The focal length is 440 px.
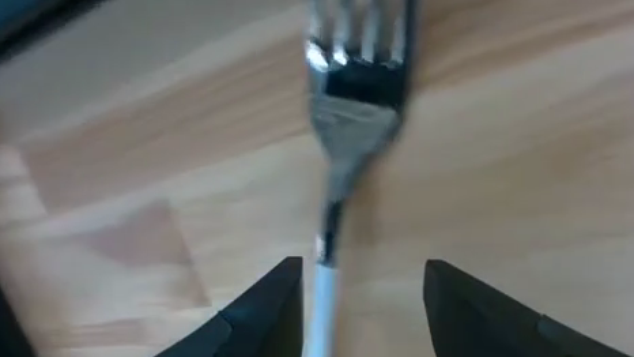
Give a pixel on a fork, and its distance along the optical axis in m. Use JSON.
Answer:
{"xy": [353, 81], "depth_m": 0.109}

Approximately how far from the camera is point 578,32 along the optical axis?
91mm

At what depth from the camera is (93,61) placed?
13.7 centimetres

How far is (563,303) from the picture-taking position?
10.4 centimetres

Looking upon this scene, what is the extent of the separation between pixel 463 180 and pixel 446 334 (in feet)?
0.123

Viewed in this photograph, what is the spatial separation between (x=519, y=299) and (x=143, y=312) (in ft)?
0.411

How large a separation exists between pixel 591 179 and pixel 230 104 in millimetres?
91

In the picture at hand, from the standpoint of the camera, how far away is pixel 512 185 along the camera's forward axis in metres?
0.103

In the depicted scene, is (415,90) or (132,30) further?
(132,30)

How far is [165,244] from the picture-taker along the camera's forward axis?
14.5 centimetres

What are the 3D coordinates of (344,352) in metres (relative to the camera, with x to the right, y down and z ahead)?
(0.008, 0.053, 0.131)

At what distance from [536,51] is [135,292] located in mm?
145

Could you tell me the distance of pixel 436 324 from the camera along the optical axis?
0.094 meters

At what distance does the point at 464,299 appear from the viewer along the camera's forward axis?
0.262ft

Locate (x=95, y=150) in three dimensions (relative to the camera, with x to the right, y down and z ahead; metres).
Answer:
(-0.072, -0.009, 0.145)

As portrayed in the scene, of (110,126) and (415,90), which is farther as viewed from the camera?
(110,126)

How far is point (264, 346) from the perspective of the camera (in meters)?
0.064

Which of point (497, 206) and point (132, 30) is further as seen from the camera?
point (132, 30)
